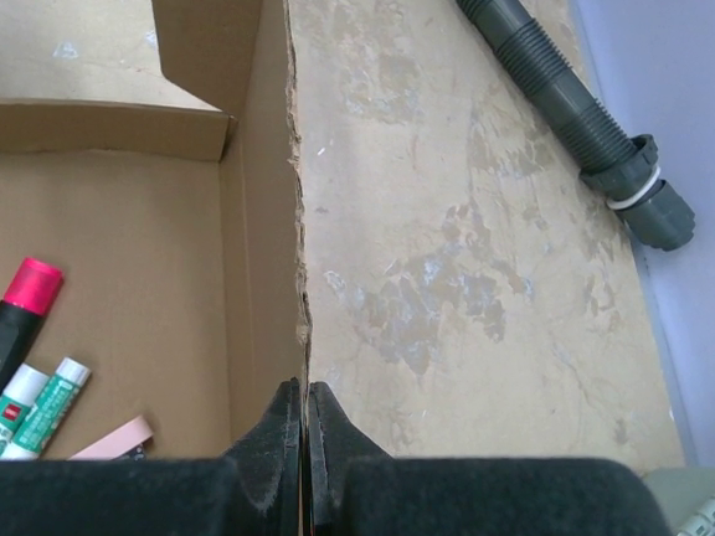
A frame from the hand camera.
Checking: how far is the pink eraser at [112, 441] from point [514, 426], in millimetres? The distance is about 325 mm.
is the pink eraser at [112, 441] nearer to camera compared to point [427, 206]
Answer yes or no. Yes.
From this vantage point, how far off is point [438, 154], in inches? About 20.0 in.
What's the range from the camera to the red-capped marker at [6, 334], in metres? About 0.315 m.
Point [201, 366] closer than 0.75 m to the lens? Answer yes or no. Yes.
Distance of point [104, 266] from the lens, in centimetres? The camera is 36.2 cm from point [104, 266].
